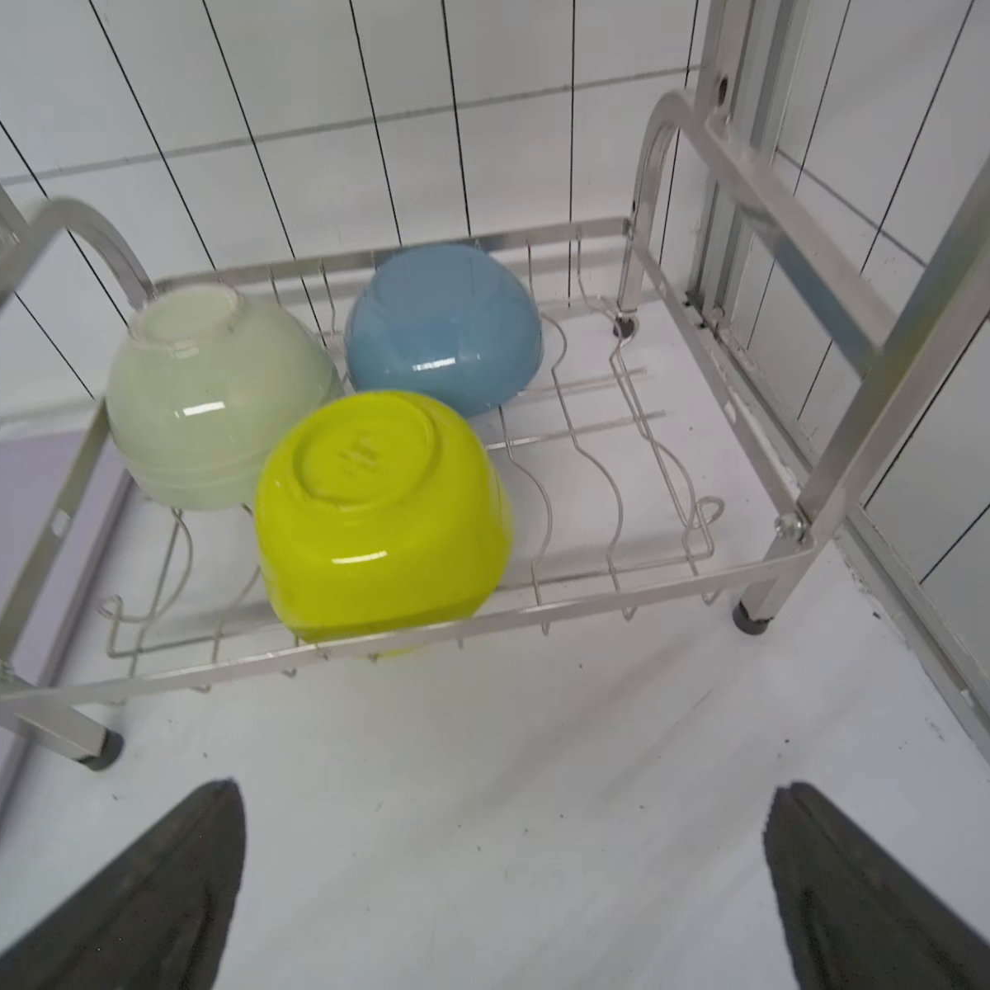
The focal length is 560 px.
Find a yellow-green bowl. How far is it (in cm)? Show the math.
Position in the image: (379, 514)
Edge pixels: (364, 392), (400, 629)
Apparent size = √((400 - 364)² + (629 - 392)²) = 240 px
True size ≈ 8.7 cm
Distance from the camera = focal length × true size / apparent size = 560 × 8.7 / 240 = 20.3 cm
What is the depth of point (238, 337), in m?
0.238
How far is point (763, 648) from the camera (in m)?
0.256
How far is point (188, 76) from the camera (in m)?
0.312
